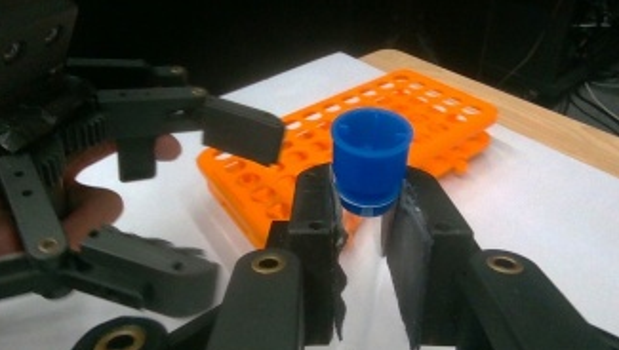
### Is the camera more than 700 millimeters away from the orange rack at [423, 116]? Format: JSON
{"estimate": false}

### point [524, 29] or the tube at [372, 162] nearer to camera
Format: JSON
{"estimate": "tube at [372, 162]"}

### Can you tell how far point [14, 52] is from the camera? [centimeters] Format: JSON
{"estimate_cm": 15.6}

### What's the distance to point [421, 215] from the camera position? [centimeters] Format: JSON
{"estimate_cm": 7.5}

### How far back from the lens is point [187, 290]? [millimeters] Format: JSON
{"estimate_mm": 122}

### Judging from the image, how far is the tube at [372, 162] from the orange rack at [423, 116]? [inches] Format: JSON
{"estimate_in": 12.2}

